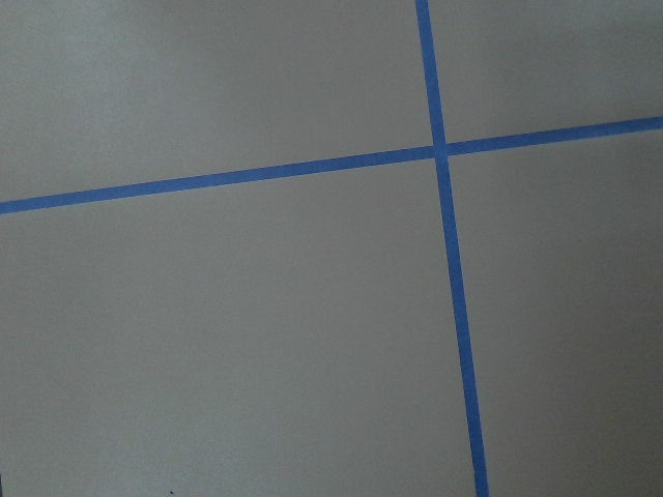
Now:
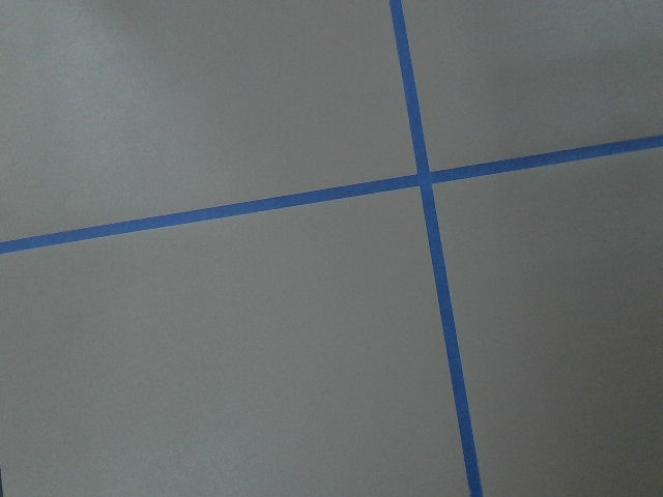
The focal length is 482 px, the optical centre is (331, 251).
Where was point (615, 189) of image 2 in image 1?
[634, 168]
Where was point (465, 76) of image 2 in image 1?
[486, 45]
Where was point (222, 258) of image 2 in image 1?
[229, 226]
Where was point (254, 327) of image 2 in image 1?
[260, 298]
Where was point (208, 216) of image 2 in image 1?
[216, 182]
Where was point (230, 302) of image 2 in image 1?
[236, 272]
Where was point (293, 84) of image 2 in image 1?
[307, 47]
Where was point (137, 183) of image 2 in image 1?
[142, 146]
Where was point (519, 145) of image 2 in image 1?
[538, 119]
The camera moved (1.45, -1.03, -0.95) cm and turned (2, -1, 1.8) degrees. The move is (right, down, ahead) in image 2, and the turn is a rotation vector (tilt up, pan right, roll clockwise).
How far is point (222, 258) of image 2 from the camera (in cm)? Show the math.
Same point in image 1: (229, 226)
Lens distortion: small
Corrected for the turn = (229, 226) rotated by (-2, 1, -1.8) degrees = (237, 246)
Shift in x = 237 - 222 = 15 px
Pixels from centre = 237 - 331 = -94 px
Depth = (focal length × move right - pixels from centre × move ahead) / shift = (482 × 1.45 - (-94) × (-0.95)) / 15 = (698.9 - 89.3) / 15 = 609.6 / 15 = 40.6 cm
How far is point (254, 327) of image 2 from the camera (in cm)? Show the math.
Same point in image 1: (260, 298)
Lens distortion: small
Corrected for the turn = (260, 298) rotated by (-2, 1, -1.8) degrees = (270, 317)
Shift in x = 270 - 254 = 16 px
Pixels from centre = 270 - 331 = -61 px
Depth = (focal length × move right - pixels from centre × move ahead) / shift = (482 × 1.45 - (-61) × (-0.95)) / 16 = (698.9 - 57.95) / 16 = 640.95 / 16 = 40.1 cm
